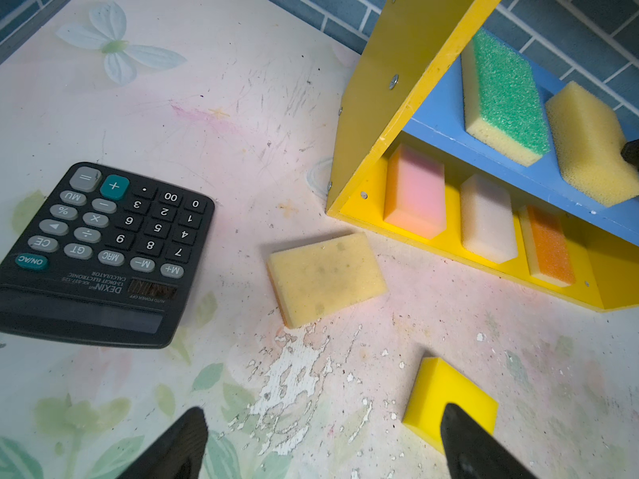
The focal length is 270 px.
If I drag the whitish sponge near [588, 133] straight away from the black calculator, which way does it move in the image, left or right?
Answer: Right.
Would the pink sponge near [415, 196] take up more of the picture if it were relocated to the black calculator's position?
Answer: Yes.
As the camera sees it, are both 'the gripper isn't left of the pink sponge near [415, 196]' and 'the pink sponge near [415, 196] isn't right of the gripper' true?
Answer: No.
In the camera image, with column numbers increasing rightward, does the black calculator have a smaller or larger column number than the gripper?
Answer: Smaller.
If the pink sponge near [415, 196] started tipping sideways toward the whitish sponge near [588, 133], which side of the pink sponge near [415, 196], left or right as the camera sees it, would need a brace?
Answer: Right.
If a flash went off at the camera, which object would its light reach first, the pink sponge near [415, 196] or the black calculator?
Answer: The black calculator.
